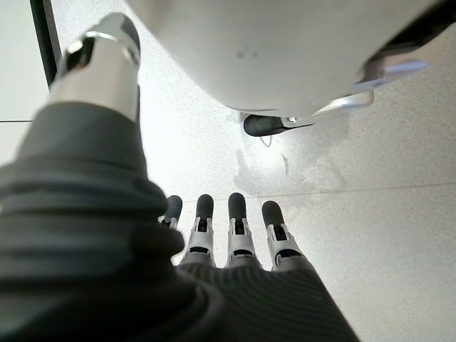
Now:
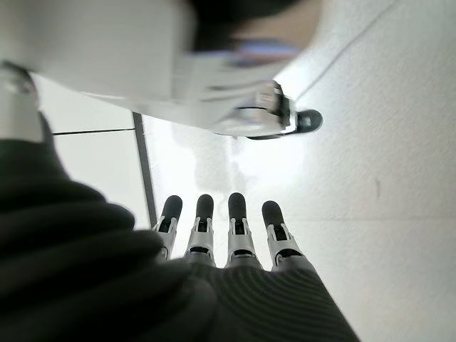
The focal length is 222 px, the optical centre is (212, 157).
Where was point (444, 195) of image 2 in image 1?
[357, 162]
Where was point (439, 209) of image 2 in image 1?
[354, 176]
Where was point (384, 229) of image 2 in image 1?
[304, 198]
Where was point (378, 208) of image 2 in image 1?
[297, 178]
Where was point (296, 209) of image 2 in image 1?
[225, 184]
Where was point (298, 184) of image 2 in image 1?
[224, 161]
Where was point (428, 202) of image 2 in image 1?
[342, 170]
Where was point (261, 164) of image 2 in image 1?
[189, 144]
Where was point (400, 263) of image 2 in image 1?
[324, 230]
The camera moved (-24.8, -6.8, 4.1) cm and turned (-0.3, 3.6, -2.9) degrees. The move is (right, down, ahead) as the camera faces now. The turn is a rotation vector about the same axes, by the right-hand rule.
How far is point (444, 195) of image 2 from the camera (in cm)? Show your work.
In image 1: (357, 162)
Lens distortion: too large to triangulate
Estimated depth ~ 59.1 cm
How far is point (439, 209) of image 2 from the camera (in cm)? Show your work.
In image 1: (354, 176)
Lens distortion: too large to triangulate
Estimated depth ~ 59.7 cm
